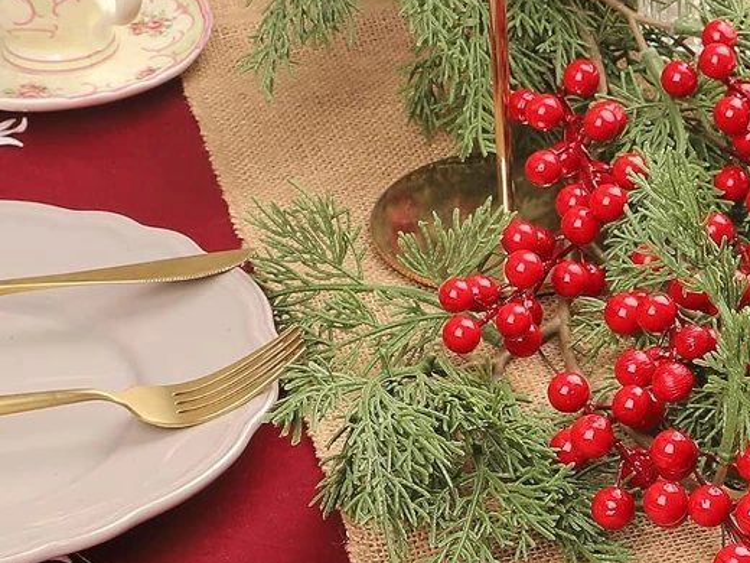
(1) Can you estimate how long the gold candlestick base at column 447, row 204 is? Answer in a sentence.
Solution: From one end to the other, the gold candlestick base at column 447, row 204 is roughly 0.09m.
